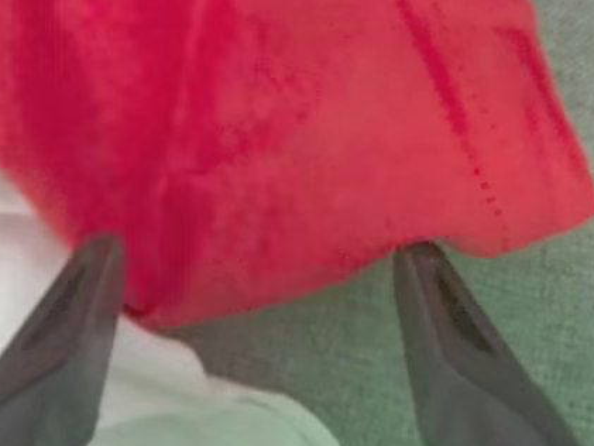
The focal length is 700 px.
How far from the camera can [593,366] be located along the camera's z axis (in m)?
0.115

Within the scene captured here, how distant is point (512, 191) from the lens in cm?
10.8

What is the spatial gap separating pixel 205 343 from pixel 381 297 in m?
0.029

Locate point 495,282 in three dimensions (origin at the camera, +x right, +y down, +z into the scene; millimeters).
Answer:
(31, 9, 115)

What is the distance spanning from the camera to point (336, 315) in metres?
0.116

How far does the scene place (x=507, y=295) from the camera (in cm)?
11.5

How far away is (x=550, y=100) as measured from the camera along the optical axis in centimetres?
11.0

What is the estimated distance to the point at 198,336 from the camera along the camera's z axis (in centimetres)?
11.7

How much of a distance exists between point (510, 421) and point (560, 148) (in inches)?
1.90

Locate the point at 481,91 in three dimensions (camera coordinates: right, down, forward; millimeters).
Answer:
(27, -20, 106)

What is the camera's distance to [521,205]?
109 mm

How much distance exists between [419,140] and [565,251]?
3.0 cm

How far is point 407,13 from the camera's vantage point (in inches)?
4.11

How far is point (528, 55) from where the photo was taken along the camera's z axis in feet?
0.355

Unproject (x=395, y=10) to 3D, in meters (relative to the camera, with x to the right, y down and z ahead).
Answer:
(0.015, -0.032, 0.104)
